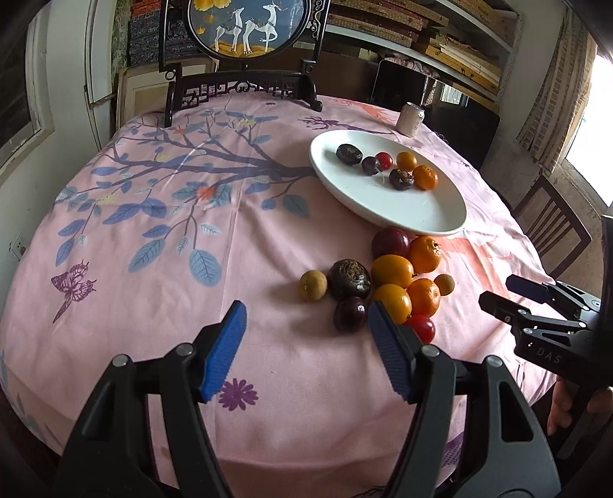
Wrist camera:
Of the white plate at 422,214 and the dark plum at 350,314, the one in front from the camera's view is the dark plum.
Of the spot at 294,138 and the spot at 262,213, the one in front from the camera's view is the spot at 262,213.
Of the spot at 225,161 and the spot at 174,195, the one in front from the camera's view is the spot at 174,195.
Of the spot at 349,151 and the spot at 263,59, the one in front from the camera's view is the spot at 349,151.
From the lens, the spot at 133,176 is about 26.4 centimeters away.
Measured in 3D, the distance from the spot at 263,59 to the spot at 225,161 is 35.0 centimeters.
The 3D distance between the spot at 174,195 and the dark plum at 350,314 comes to 23.8 centimeters.
